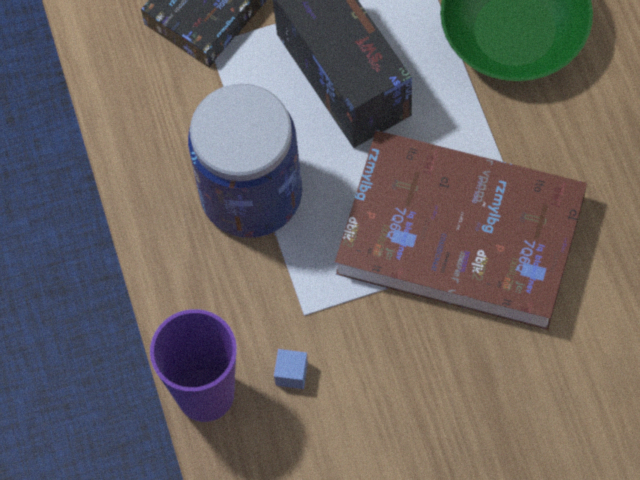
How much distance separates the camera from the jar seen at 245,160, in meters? approx. 1.77 m
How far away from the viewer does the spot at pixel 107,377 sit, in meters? approx. 2.52 m
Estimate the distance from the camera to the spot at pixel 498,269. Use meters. approx. 1.84 m
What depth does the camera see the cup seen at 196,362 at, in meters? approx. 1.83 m
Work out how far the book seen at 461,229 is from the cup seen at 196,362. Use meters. approx. 0.25 m
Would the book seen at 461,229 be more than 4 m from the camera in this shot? no
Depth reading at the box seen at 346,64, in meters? approx. 1.86 m
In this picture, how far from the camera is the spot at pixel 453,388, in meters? approx. 1.83 m
